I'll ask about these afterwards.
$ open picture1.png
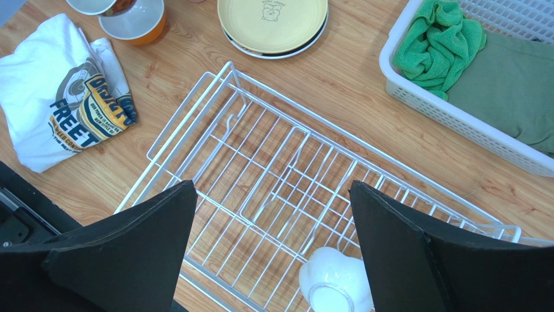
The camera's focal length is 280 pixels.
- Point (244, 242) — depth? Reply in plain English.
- The distance between the lens and point (244, 242) is 17.5 inches.
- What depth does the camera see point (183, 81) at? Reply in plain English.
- Point (183, 81) is at a depth of 20.2 inches.
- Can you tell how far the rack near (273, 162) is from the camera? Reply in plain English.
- The rack near (273, 162) is at a depth of 18.5 inches.
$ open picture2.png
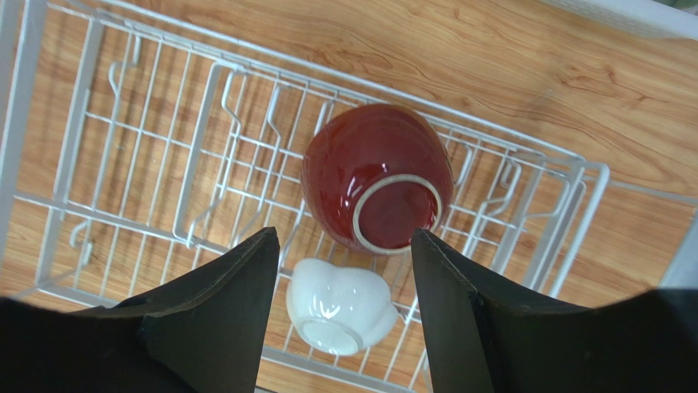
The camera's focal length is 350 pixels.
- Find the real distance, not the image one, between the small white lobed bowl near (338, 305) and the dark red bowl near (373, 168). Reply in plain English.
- Going straight from the small white lobed bowl near (338, 305) to the dark red bowl near (373, 168) covers 4.3 inches.
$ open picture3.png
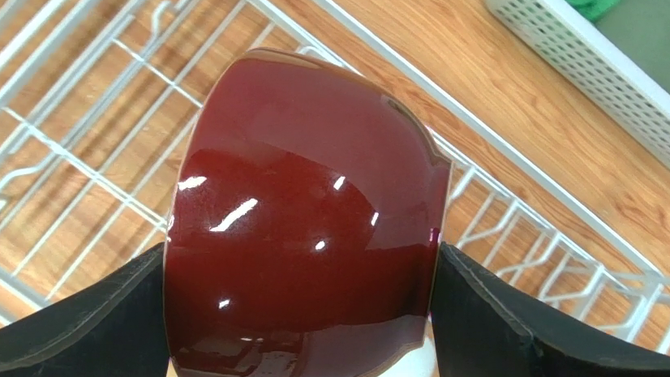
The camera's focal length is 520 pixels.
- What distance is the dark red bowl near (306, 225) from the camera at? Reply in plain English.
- The dark red bowl near (306, 225) appears at a camera distance of 4.8 inches.
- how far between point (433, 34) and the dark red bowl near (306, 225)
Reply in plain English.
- Going straight from point (433, 34) to the dark red bowl near (306, 225) covers 14.8 inches.
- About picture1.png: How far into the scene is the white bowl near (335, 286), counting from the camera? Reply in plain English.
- In camera coordinates, the white bowl near (335, 286) has a depth of 12.6 inches.
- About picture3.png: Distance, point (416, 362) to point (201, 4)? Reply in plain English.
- The vector from point (416, 362) to point (201, 4) has a length of 12.3 inches.
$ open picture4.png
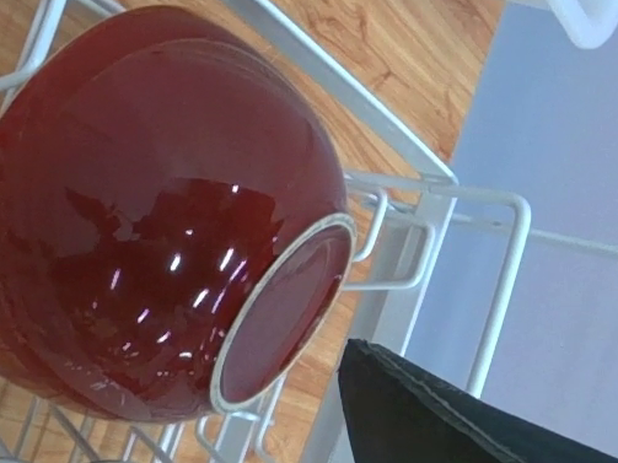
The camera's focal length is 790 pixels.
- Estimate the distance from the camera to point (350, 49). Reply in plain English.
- Looking through the camera, point (350, 49) is about 17.5 inches away.
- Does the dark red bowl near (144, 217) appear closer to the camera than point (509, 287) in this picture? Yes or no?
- yes
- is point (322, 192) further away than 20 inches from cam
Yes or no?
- no
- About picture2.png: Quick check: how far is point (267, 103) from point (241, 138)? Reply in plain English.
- The distance separating point (267, 103) and point (241, 138) is roughly 1.7 inches.
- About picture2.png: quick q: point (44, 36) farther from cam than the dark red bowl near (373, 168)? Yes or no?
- yes
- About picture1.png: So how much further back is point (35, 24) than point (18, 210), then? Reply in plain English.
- Along the depth axis, point (35, 24) lies beyond point (18, 210) by 3.5 inches.
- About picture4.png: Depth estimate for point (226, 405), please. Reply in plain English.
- The range from the camera to point (226, 405) is 7.8 inches.
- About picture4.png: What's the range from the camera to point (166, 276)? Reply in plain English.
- Along the camera's viewing axis, point (166, 276) is 6.7 inches out.
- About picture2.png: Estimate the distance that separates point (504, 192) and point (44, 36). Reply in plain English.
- A straight line from point (504, 192) to point (44, 36) would be 19.1 inches long.
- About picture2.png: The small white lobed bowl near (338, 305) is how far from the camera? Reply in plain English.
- In camera coordinates, the small white lobed bowl near (338, 305) has a depth of 10.3 inches.
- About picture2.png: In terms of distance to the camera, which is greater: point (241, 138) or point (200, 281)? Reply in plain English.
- As for point (241, 138) and point (200, 281), the farther away is point (241, 138).
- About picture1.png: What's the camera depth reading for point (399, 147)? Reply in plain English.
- Along the camera's viewing axis, point (399, 147) is 18.4 inches out.
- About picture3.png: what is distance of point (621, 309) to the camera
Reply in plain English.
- The distance between the lens and point (621, 309) is 18.8 inches.
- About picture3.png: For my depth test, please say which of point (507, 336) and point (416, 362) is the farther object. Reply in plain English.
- Seen from the camera, of point (507, 336) and point (416, 362) the further one is point (416, 362).
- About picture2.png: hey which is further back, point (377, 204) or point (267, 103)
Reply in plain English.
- Between point (377, 204) and point (267, 103), the more distant from the lens is point (267, 103).
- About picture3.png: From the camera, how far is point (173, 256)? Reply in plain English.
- The camera sees point (173, 256) at a depth of 4.8 inches.
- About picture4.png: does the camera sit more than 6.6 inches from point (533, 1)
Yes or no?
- yes
